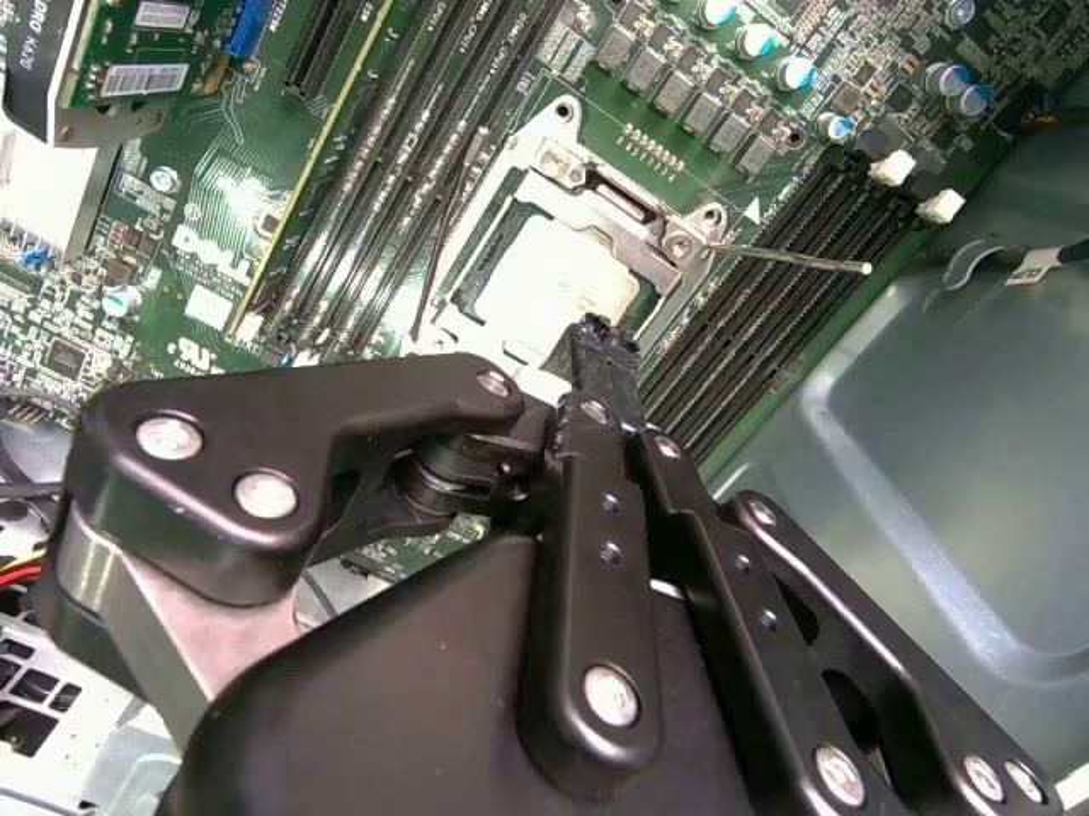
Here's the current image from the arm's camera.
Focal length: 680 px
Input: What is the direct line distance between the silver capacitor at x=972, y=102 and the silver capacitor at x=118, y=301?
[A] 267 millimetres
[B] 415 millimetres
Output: A
